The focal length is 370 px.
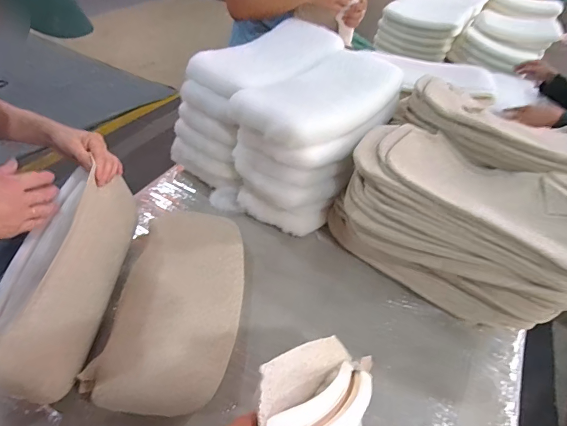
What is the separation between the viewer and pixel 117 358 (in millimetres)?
629

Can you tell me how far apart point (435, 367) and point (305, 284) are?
316mm

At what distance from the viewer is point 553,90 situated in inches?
60.20

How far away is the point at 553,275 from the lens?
0.642 metres

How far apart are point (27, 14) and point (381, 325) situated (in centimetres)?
85.1

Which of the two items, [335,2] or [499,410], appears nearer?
[499,410]

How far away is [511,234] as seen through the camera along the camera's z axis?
2.067 ft

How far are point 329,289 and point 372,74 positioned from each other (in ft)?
1.755

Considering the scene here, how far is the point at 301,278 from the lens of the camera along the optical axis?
85.6 centimetres

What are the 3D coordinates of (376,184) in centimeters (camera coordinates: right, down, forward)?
(18.6, -5.8, 73.6)

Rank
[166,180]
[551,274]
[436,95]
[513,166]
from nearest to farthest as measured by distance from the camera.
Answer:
[551,274] < [513,166] < [436,95] < [166,180]

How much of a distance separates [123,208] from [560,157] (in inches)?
36.81

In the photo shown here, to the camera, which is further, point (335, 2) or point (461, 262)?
point (335, 2)

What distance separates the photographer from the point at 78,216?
0.631 m

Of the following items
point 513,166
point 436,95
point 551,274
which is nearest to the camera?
point 551,274

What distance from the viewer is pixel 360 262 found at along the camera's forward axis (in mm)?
900

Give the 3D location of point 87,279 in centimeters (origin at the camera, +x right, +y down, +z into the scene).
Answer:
(-34.3, 11.6, 64.4)

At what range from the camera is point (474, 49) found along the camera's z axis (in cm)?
201.8

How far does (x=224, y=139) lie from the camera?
34.86 inches

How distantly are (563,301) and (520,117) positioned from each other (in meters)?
0.748

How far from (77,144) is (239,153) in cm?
33.0

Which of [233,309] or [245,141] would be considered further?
[245,141]

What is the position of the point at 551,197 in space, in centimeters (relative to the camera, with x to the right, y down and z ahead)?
(53.1, -3.2, 72.9)
